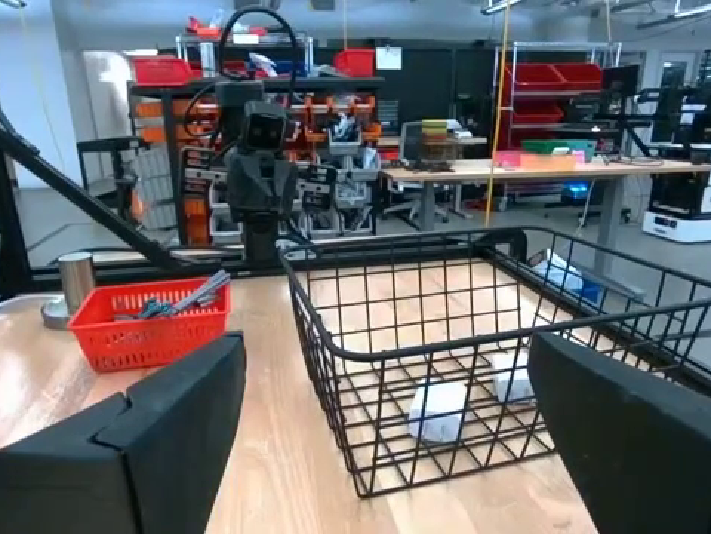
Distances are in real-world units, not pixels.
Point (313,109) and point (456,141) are 3.1 ft apart.
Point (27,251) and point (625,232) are 14.1 ft apart.
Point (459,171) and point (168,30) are 10.9 ft apart.
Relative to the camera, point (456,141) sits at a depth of 9.0 ft.
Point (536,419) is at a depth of 1.3 ft.
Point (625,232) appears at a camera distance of 13.2 ft.
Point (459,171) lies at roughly 8.1 ft from the camera.
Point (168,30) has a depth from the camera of 14.0 ft.
